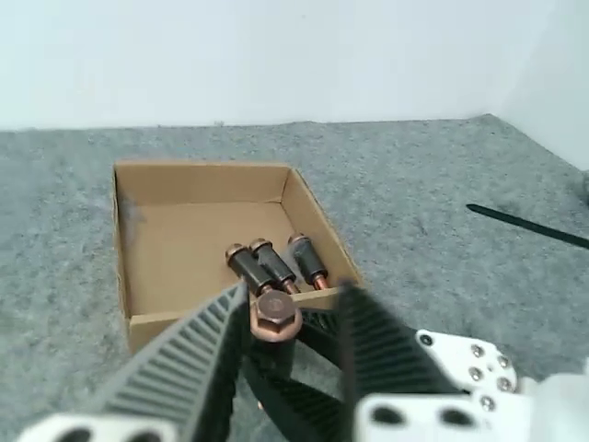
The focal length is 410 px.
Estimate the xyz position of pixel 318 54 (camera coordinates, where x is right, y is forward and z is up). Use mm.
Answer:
(32, 574, 235)

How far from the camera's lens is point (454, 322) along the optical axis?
36.9 centimetres

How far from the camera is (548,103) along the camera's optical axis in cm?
74.9

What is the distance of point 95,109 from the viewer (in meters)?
0.497

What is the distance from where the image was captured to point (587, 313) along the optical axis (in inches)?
16.14

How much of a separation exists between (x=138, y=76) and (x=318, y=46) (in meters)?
0.239

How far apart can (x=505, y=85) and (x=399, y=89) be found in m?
0.251

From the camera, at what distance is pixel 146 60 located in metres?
0.488

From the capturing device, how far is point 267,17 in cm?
51.1

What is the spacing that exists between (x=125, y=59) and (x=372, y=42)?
33.4 cm

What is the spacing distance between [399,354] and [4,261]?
32.2 centimetres

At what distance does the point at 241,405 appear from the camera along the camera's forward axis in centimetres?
25.1

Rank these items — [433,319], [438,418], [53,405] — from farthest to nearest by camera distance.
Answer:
[433,319] → [53,405] → [438,418]

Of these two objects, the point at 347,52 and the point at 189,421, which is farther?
the point at 347,52

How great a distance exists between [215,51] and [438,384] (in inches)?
20.20

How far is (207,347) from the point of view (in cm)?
9.1

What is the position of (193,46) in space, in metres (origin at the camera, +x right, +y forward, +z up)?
(-0.122, 0.499, 0.214)

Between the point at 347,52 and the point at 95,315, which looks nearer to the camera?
the point at 95,315

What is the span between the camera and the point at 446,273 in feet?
1.367

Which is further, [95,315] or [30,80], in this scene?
[30,80]

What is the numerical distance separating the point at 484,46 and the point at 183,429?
77.8cm

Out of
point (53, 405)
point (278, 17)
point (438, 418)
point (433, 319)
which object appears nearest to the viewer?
point (438, 418)

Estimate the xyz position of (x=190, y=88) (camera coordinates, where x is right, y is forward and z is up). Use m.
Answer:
(-0.134, 0.529, 0.173)
